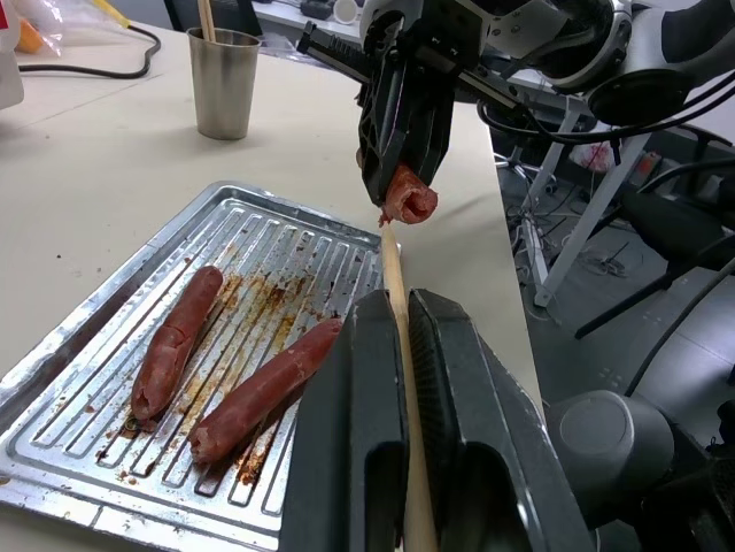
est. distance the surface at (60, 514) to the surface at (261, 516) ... 0.063 meters.
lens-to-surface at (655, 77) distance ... 0.303 meters.
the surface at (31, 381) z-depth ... 0.175 meters.
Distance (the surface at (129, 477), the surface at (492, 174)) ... 0.466 meters.
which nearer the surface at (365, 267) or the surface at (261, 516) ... The surface at (261, 516).
